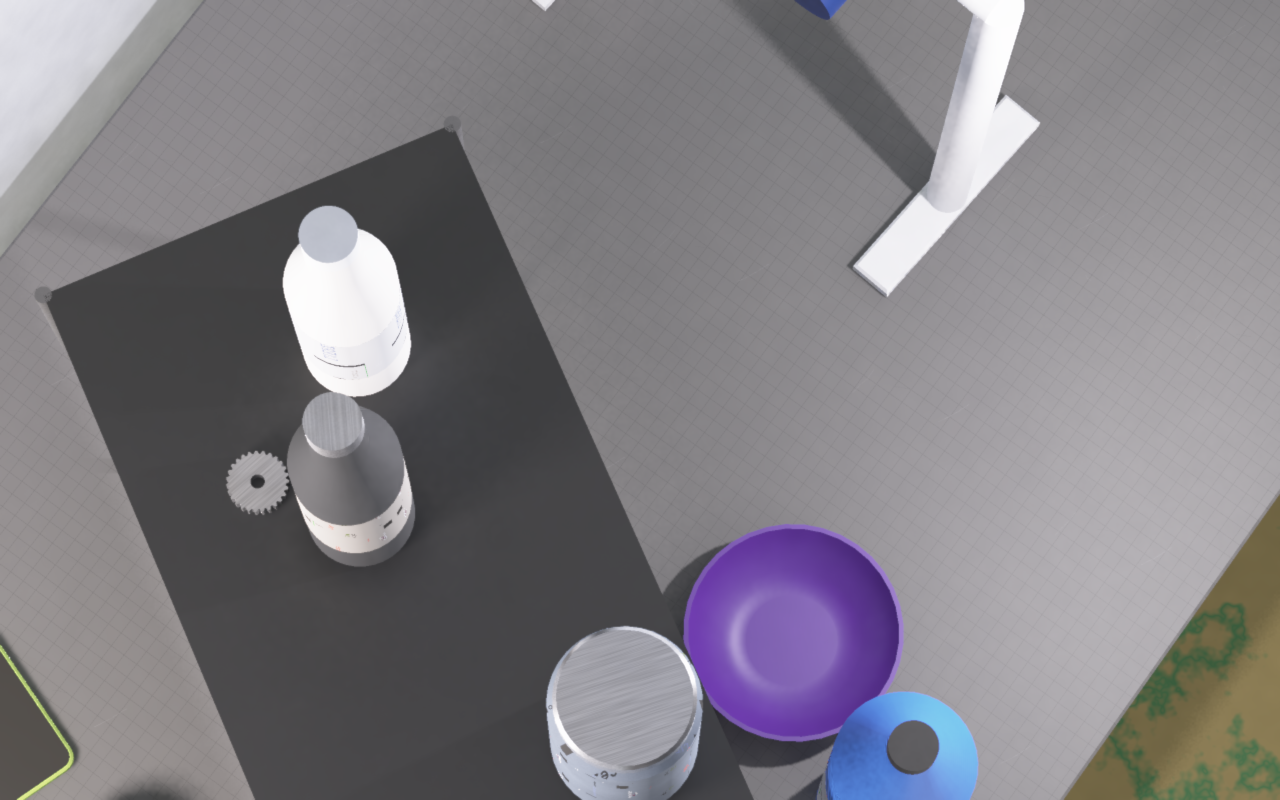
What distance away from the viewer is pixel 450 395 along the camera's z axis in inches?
90.41

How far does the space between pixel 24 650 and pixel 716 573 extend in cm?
46.0

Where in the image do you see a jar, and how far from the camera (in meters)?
(624, 716), 2.104 meters

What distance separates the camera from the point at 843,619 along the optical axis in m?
2.729

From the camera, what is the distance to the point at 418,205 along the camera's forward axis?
2321 millimetres

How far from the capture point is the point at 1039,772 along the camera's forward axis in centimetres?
271.1

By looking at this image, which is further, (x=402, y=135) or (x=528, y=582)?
(x=402, y=135)

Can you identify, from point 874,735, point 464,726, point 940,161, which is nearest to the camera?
point 464,726

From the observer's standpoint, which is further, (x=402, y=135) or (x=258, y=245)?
(x=402, y=135)

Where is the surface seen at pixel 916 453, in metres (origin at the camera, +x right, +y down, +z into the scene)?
(0.185, 0.036, 2.759)

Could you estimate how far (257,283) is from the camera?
90.96 inches

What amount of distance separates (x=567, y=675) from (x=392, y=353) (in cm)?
23.6

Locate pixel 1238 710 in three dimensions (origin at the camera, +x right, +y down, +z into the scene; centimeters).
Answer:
(51.4, 26.7, 354.6)

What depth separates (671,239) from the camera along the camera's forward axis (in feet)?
9.158

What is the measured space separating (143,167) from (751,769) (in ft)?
1.905

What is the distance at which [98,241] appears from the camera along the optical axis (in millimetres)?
2789

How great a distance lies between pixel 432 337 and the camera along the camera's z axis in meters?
2.304

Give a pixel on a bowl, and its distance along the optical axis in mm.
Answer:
(793,631), 2727 mm

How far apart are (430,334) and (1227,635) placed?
1.423 metres
